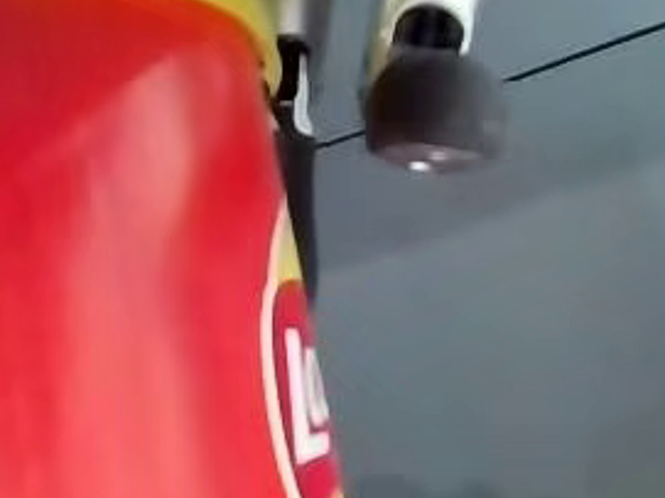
The real-world distance between pixel (119, 131) and pixel (533, 236) is approximately 0.259 meters.
Between pixel (533, 236) and pixel (52, 410), the one that lies farther from the camera is pixel (533, 236).
The vector from pixel (295, 489) to pixel (568, 457) has a length of 0.265 meters.
Between pixel (160, 413) and pixel (568, 457), the one lying at greater depth is pixel (568, 457).
Measured from the camera, the farther of pixel (548, 479) and pixel (119, 131) is pixel (548, 479).
Pixel (295, 489) has a depth from the camera of 0.074 meters.
